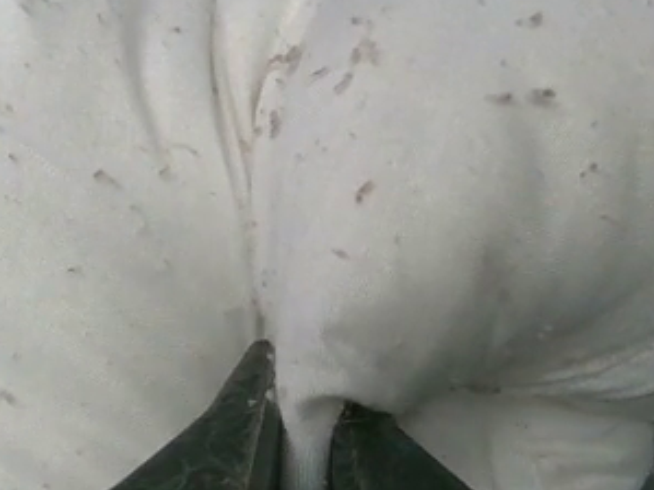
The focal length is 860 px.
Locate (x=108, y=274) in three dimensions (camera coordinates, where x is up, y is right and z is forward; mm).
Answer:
(-5, -39, 152)

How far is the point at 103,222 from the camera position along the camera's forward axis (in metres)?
0.153

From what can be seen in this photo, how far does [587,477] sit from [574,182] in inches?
2.36

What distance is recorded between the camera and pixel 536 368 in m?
0.137

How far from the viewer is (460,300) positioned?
0.117 m

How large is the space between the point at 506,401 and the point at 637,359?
2.2 centimetres

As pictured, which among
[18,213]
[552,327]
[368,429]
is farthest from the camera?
[18,213]

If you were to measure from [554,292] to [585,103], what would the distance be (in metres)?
0.027

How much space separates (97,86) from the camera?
0.157 meters

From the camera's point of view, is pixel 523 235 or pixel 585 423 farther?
pixel 585 423

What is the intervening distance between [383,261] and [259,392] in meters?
0.026

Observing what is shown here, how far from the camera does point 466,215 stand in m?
0.115

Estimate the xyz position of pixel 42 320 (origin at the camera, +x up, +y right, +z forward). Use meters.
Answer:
(-0.014, -0.051, 0.152)

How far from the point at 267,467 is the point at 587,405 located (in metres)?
0.071

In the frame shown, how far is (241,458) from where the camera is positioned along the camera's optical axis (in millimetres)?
95

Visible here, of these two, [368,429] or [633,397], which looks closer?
[368,429]

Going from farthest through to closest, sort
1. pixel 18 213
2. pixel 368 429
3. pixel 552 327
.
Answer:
pixel 18 213, pixel 552 327, pixel 368 429

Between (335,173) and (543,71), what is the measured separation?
32 mm

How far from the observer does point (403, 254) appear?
0.373 ft

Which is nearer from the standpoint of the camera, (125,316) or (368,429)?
(368,429)

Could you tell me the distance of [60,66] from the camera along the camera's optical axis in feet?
0.522

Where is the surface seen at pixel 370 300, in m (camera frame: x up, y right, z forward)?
(-0.007, 0.006, 0.114)

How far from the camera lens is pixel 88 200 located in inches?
6.05
